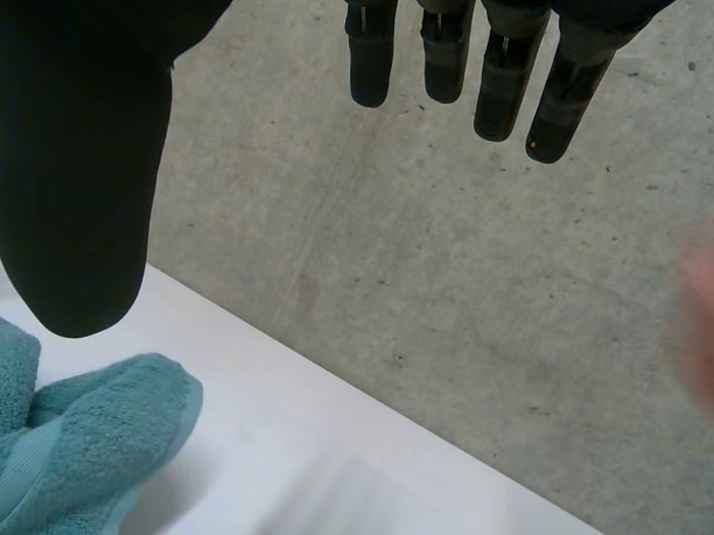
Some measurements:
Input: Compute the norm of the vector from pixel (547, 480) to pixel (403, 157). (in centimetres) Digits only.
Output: 51.1
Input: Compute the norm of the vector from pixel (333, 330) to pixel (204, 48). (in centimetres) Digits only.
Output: 51.4
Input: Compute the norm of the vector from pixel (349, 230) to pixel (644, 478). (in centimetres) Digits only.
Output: 53.5
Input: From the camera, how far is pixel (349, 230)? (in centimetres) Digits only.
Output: 71.1
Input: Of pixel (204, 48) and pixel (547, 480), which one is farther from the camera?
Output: pixel (204, 48)
